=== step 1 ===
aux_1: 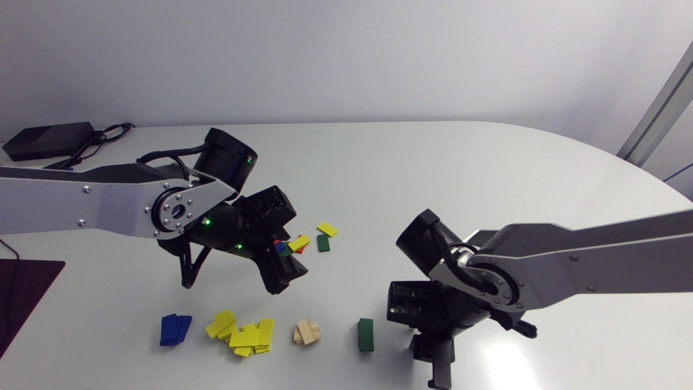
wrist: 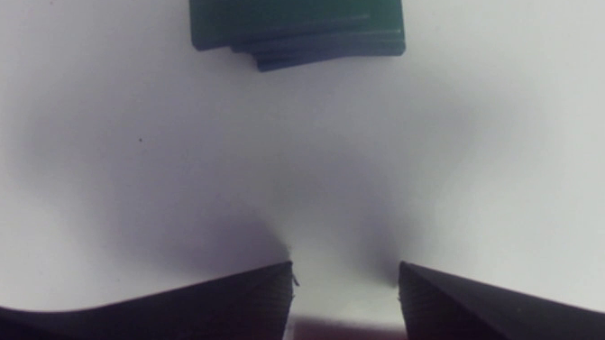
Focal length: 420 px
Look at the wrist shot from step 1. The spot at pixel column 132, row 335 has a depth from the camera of 66mm.
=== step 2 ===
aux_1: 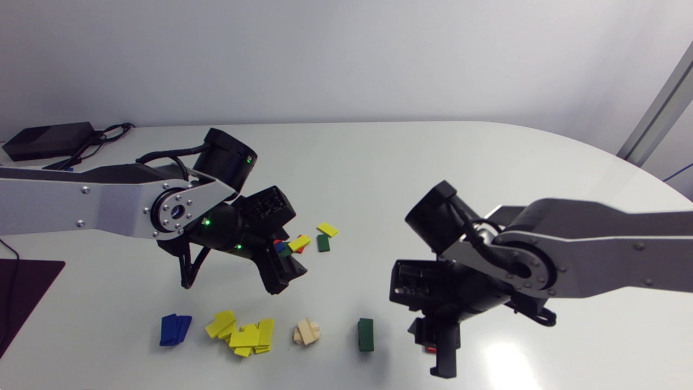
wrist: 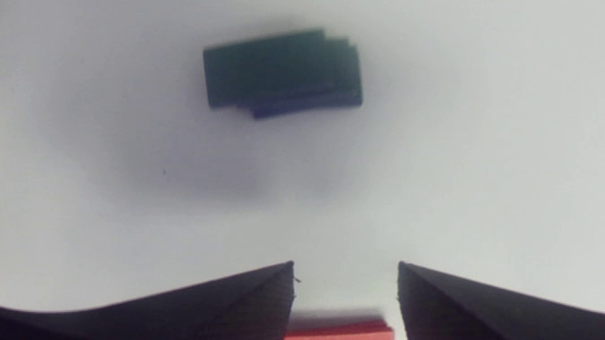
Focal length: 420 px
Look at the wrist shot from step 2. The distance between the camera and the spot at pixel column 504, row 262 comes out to 158mm.
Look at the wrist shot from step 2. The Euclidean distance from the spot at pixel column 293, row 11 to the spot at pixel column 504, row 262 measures 139mm.
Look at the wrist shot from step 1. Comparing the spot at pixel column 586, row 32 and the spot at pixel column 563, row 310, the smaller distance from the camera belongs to the spot at pixel column 563, row 310.
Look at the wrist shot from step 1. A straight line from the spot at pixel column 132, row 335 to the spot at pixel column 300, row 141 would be 71mm long.
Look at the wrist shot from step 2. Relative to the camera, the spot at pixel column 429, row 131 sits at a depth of 161mm.
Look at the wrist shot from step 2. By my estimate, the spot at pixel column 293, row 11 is 164mm from the camera.
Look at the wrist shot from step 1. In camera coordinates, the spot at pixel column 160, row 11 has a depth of 120mm.
